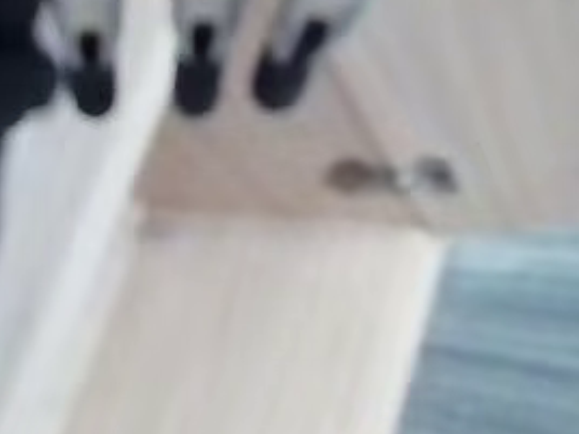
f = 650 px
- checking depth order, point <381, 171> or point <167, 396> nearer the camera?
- It's point <381, 171>.
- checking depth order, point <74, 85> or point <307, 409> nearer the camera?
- It's point <74, 85>.
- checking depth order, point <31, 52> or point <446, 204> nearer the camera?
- It's point <31, 52>.
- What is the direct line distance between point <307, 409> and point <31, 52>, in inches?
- Looks like 24.6 in.
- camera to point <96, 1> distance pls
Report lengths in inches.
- It's 4.7 in away.
